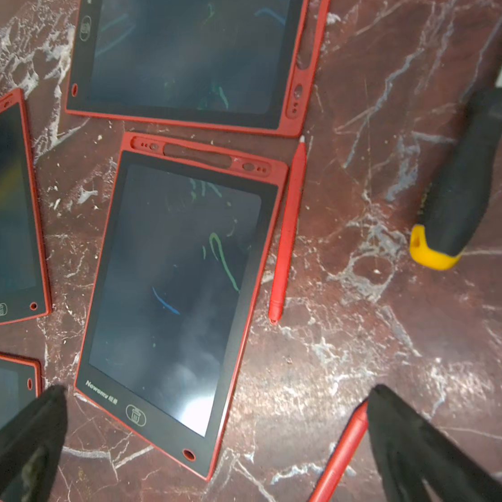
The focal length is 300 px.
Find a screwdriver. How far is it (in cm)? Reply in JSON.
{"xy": [454, 202], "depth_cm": 14.7}
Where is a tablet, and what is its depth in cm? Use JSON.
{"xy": [193, 210], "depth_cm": 23.2}
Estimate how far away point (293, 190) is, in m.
0.202
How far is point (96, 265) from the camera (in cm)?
27.7
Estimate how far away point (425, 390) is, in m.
0.172
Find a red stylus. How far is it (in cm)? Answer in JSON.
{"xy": [298, 165], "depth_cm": 20.1}
